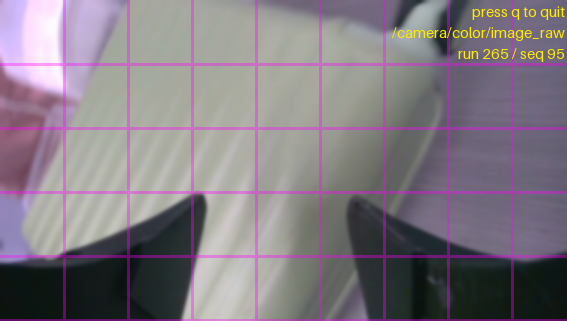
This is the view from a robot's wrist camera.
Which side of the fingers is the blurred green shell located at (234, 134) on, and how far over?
left by 35 millimetres

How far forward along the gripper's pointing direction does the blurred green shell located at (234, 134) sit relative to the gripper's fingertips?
94 millimetres

